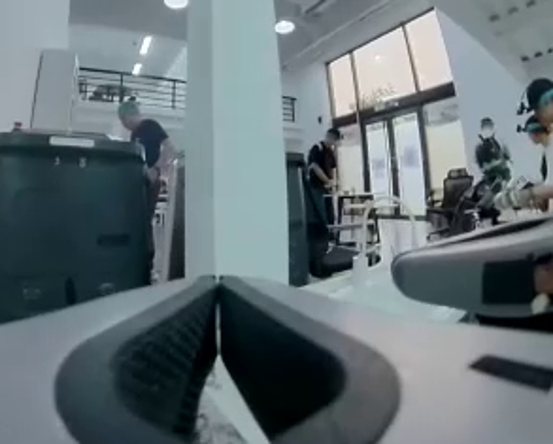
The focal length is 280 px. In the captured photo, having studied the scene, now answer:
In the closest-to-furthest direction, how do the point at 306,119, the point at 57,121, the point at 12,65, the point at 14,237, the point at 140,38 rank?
1. the point at 14,237
2. the point at 12,65
3. the point at 57,121
4. the point at 140,38
5. the point at 306,119

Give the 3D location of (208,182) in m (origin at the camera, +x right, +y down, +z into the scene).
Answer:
(-0.158, -0.089, 0.652)

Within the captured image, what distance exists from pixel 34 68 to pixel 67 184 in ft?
4.535

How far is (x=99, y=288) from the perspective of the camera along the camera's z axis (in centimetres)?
78.6

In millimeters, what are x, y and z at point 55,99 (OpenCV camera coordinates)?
(-1483, -755, 1424)

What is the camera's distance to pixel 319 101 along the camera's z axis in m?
6.461

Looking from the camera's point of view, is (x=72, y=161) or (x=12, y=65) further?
(x=12, y=65)

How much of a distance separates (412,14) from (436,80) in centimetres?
148.8

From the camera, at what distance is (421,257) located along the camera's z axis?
0.139 m

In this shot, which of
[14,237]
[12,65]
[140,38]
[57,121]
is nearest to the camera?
[14,237]

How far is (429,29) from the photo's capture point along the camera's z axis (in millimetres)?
4489

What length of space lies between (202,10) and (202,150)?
16.14 inches

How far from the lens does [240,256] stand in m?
0.679

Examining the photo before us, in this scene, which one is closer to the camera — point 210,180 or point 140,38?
point 210,180

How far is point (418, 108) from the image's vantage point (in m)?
5.138

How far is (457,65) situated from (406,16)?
1.687 meters

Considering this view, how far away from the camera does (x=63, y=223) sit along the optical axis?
27.44 inches

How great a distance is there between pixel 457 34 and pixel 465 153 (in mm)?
2023

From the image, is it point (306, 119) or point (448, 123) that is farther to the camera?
point (306, 119)

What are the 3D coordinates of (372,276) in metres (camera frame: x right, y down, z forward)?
(0.391, 0.230, 1.205)

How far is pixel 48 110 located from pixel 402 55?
6215mm

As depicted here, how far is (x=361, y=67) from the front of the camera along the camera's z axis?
5.969m

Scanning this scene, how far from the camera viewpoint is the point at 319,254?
155.7 centimetres
